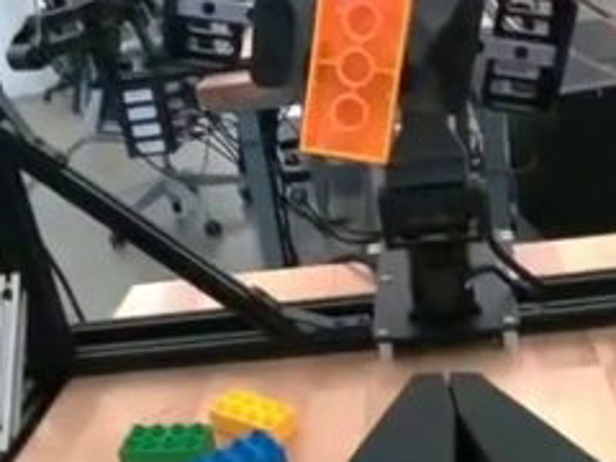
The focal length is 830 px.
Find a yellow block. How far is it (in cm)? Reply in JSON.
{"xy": [245, 414], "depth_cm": 62.5}
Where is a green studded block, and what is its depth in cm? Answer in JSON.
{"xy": [160, 450], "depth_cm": 60.7}
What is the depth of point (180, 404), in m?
0.691
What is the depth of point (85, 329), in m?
0.788
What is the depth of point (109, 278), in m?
2.894
